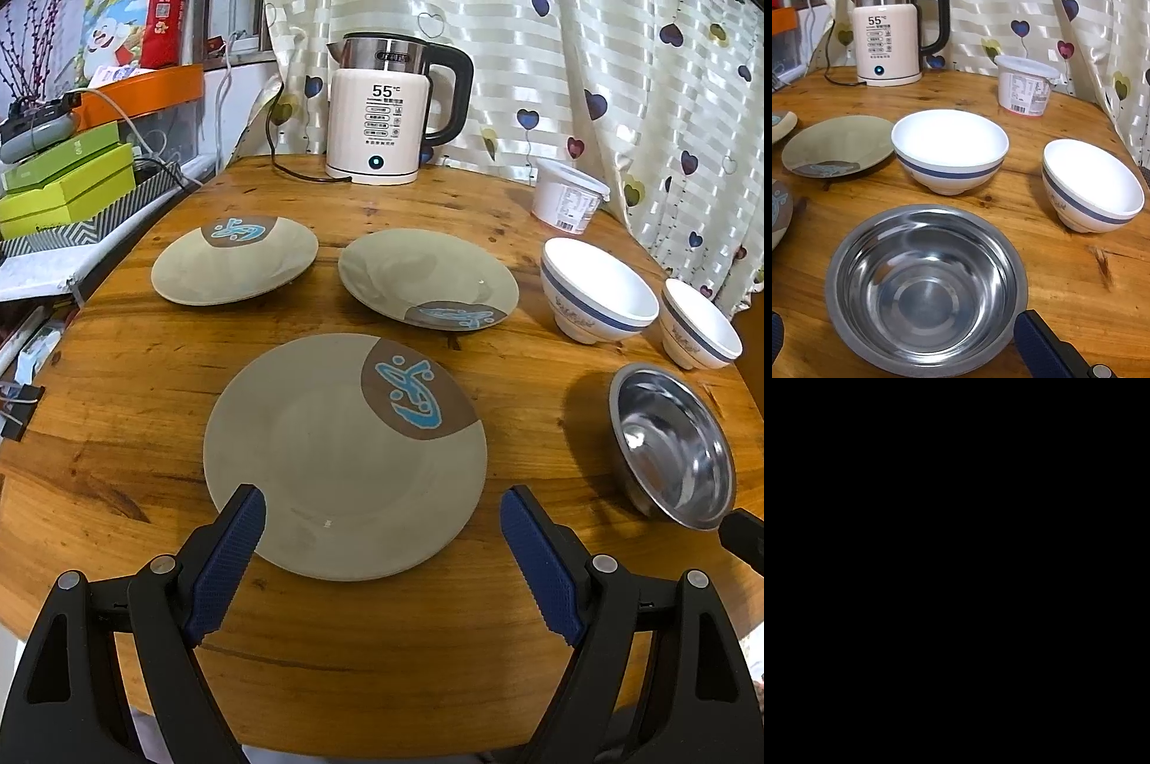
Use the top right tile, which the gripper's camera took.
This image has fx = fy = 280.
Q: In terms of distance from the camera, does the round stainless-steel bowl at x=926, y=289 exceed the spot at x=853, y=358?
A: yes
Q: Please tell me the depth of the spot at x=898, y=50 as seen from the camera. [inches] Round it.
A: 20 in
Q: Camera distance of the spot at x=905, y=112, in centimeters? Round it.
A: 44 cm
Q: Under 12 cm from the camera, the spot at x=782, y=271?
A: no
